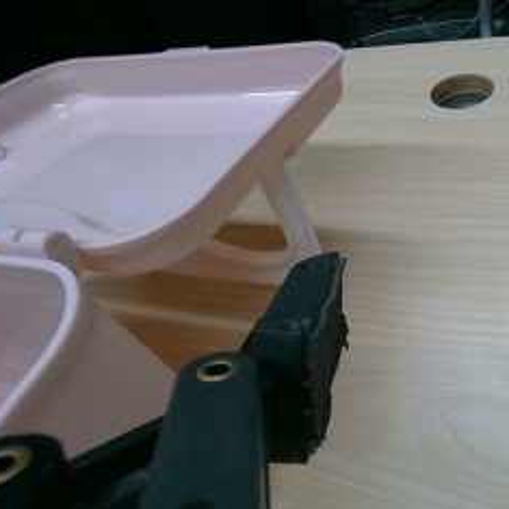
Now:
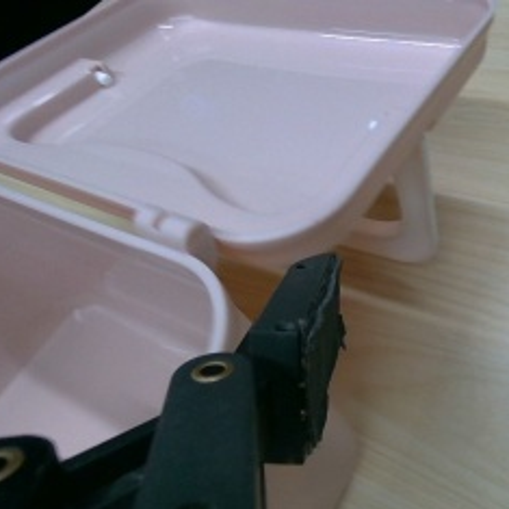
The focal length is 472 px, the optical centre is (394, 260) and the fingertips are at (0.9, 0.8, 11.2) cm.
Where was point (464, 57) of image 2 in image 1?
[316, 90]
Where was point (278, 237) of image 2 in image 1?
[139, 236]
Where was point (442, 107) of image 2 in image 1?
[301, 134]
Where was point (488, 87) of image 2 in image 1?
[372, 134]
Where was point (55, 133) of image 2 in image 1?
out of view
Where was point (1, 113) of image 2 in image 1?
out of view
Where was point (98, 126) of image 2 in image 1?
out of view
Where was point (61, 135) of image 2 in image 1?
out of view
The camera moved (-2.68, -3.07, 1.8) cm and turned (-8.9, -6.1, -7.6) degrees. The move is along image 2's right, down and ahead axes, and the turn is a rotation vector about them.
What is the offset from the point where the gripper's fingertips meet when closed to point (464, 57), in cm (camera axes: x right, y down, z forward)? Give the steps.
Same point in image 1: (316, 90)
Lens distortion: small
Corrected for the turn = (316, 90) rotated by (8.9, 6.1, 7.6) degrees = (393, -2)
Shift in x = 393 - 464 = -71 px
Pixels from centre = 393 - 394 = -1 px
Depth = (focal length · move right - pixels from centre · move ahead) / shift = (472 · (-2.68) - (-1) · 1.8) / (-71) = (-1264.96 - (-1.8)) / (-71) = -1263.16 / (-71) = 17.8 cm
Right of the camera = (x - centre x) · depth / focal length = (464 - 394) · 17.8 / 472 = 2.6 cm
Down from the camera = (y - centre y) · depth / focal length = (57 - 260) · 17.8 / 472 = -7.7 cm
Offset = (right, down, depth) - fingertips = (2.6, -7.7, 17.8) - (0.9, 0.8, 11.2) = (1.7, -8.5, 6.6) cm
Between the fingers? no
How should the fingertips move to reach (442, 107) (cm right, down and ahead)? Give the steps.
Same point in image 1: (301, 134)
Lens distortion: small
Corrected for the turn = (301, 134) rotated by (8.9, 6.1, 7.6) degrees = (372, 45)
Shift in x = 372 - 442 = -70 px
Pixels from centre = 372 - 394 = -22 px
Depth = (focal length · move right - pixels from centre · move ahead) / shift = (472 · (-2.68) - (-22) · 1.8) / (-70) = (-1264.96 - (-39.6)) / (-70) = -1225.36 / (-70) = 17.5 cm
Right of the camera = (x - centre x) · depth / focal length = (442 - 394) · 17.5 / 472 = 1.8 cm
Down from the camera = (y - centre y) · depth / focal length = (107 - 260) · 17.5 / 472 = -5.7 cm
Offset = (right, down, depth) - fingertips = (1.8, -5.7, 17.5) - (0.9, 0.8, 11.2) = (0.9, -6.5, 6.3) cm
Between the fingers? no
